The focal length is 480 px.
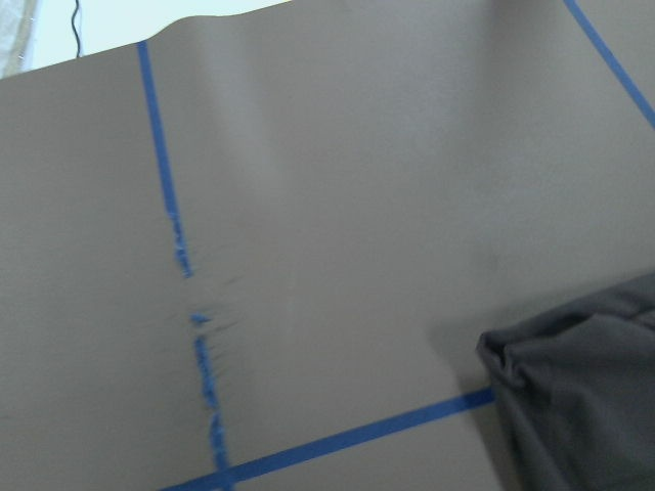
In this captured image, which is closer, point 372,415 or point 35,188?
point 372,415

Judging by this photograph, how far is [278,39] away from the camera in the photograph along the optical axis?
0.452 m

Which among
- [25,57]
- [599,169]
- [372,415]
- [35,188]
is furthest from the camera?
[25,57]

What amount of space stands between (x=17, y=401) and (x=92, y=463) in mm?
75

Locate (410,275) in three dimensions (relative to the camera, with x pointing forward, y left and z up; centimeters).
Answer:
(35.0, -6.1, -2.0)

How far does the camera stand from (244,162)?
0.400 meters

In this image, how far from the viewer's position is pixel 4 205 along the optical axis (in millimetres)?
402

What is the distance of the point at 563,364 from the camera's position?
316 millimetres

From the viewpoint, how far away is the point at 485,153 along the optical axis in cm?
38.6

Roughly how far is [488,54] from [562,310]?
0.238m

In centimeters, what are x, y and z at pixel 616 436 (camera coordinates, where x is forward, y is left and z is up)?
(29.6, -18.1, -11.8)

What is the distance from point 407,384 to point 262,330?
10.8 cm

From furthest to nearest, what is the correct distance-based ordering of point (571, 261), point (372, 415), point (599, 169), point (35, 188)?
1. point (35, 188)
2. point (599, 169)
3. point (571, 261)
4. point (372, 415)

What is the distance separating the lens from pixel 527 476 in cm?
29.3

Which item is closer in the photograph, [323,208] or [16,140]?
[323,208]

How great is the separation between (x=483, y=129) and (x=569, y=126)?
69mm

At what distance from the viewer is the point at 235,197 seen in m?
0.387

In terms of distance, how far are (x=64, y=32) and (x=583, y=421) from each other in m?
0.724

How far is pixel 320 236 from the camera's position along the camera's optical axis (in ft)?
1.207

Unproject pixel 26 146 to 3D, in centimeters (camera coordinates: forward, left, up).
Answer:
(42.4, 27.0, 9.1)

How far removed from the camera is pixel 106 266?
371 millimetres

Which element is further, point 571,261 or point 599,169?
point 599,169

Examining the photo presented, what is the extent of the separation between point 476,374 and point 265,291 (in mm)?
159
